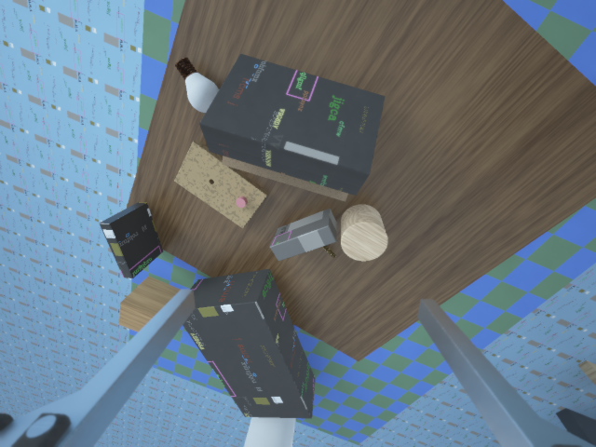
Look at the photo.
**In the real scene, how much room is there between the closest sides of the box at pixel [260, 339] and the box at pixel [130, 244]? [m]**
0.06m

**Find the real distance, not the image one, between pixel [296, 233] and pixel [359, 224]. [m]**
0.07m

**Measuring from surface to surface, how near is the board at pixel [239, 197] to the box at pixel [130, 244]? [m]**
0.06m

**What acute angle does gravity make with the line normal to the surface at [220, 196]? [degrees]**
0°

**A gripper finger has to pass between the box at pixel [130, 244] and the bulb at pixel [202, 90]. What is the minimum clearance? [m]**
0.14m

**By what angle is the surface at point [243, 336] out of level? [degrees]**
0°

